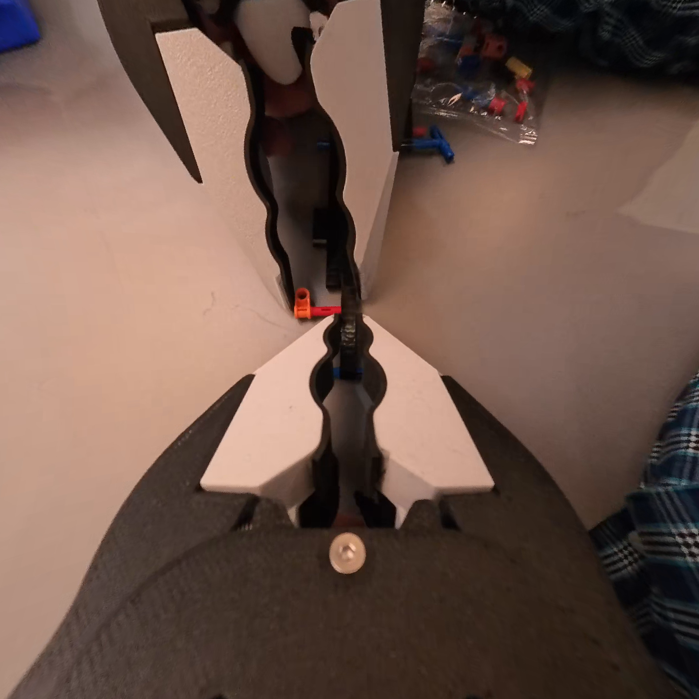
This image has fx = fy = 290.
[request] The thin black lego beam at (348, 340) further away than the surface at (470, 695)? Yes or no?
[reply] yes
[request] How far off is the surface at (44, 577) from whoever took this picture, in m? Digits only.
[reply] 0.128
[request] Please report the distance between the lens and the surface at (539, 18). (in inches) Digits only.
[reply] 6.6
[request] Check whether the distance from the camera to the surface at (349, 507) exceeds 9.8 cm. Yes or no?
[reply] yes
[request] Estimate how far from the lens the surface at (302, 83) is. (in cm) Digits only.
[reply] 12.8
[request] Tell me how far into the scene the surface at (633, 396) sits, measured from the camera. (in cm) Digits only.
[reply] 14.7
